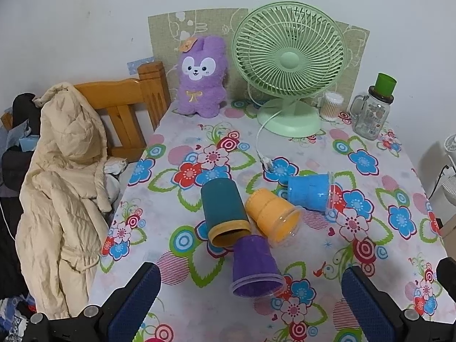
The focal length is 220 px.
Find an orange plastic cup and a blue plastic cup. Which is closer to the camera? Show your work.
Orange plastic cup: at (272, 216), depth ≈ 32.5 cm
Blue plastic cup: at (309, 192), depth ≈ 36.8 cm
Compare the depths: 32.5 < 36.8
Closer to the camera: orange plastic cup
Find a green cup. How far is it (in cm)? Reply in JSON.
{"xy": [385, 84], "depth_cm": 42.3}
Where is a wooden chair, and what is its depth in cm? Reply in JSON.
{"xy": [128, 111], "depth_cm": 62.3}
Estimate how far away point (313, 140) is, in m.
0.53
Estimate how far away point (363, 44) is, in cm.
44.9
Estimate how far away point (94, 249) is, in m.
0.41
